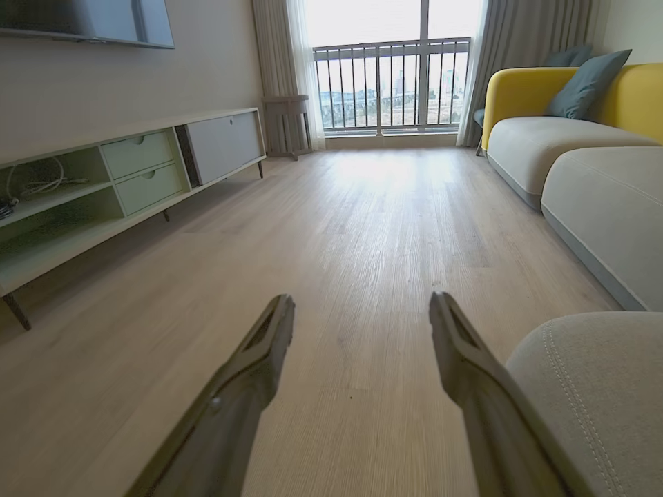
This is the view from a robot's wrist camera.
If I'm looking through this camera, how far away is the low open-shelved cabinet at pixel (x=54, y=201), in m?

It's 1.214 m away.

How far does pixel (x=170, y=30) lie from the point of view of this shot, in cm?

217.4 cm, roughly.

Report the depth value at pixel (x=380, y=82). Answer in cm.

It's 345.4 cm away.

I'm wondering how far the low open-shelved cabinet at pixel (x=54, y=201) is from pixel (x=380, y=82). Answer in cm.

About 308.3 cm apart.

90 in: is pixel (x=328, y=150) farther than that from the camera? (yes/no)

Yes

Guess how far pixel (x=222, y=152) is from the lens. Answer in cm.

It's roughly 211.2 cm from the lens.

